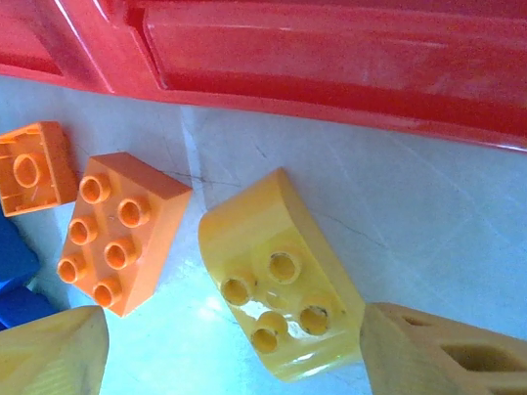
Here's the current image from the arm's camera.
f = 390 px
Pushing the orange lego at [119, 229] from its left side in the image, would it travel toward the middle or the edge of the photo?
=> the middle
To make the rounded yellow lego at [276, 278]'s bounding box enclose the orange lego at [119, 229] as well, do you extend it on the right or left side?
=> left
